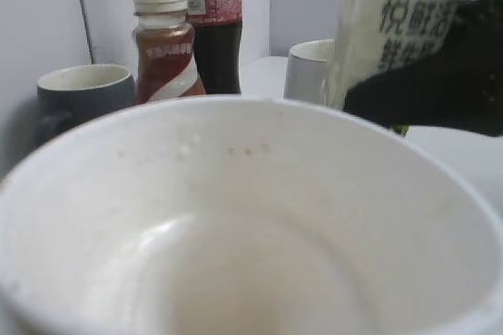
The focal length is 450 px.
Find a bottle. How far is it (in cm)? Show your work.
Pixel: (164, 35)
Endpoints: (139, 51), (192, 49)
Apparent size = sqrt((192 - 139)^2 + (51 - 49)^2) = 53 px
True size ≈ 3.1 cm
Distance from the camera = focal length * true size / apparent size = 450 * 3.1 / 53 = 26.3 cm
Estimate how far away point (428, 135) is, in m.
0.415
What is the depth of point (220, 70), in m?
0.401
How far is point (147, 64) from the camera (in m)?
0.260
